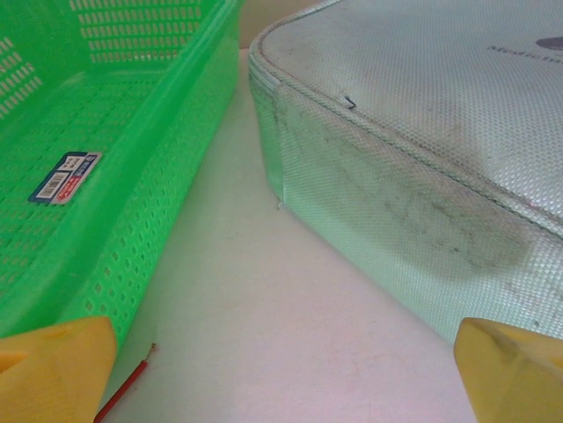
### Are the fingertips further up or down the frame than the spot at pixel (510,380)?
Up.

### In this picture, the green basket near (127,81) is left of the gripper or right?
Left.

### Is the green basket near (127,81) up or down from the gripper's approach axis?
Up.

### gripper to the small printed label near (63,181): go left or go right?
Left.

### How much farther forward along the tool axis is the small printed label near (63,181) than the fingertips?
About 172 mm.

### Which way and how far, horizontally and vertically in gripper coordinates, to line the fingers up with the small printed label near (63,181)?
Left: 167 mm / down: 24 mm.

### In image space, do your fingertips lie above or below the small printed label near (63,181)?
Below.

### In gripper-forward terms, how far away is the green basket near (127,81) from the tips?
About 306 mm.

